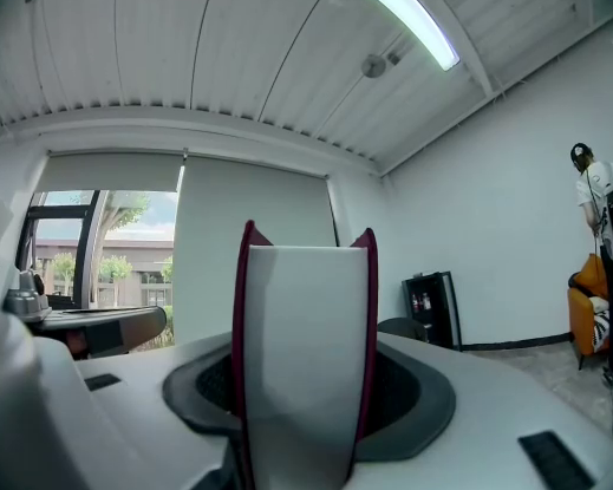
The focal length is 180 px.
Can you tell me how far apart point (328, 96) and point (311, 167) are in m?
0.87

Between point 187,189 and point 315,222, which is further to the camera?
point 315,222

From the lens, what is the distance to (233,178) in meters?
1.77

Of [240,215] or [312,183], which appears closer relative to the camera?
[240,215]

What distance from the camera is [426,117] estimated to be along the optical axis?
1.80m

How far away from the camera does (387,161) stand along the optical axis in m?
2.56

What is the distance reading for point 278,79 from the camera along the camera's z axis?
4.317 ft

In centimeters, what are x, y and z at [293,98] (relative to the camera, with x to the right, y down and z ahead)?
(-13.5, -152.7, 154.4)

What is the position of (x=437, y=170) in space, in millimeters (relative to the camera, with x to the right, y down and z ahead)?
(1827, -1031, 2049)

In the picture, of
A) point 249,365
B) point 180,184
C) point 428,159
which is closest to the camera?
point 249,365

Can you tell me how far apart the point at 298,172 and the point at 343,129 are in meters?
0.82

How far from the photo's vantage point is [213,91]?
50.73 inches

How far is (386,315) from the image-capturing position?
1.93 meters

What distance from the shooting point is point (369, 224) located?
7.405ft

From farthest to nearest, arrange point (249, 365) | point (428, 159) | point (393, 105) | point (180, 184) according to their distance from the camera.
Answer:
point (428, 159) → point (393, 105) → point (180, 184) → point (249, 365)

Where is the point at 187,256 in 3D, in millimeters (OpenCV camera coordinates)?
(-1013, 103, 1351)

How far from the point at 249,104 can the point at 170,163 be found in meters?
1.03

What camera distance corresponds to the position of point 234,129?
5.214 ft

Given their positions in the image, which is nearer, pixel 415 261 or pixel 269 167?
pixel 269 167

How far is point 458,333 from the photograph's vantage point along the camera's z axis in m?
1.65

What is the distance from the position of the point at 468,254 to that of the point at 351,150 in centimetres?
212.9

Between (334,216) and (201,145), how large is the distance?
177.4cm

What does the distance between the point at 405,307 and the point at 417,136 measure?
240.9 centimetres
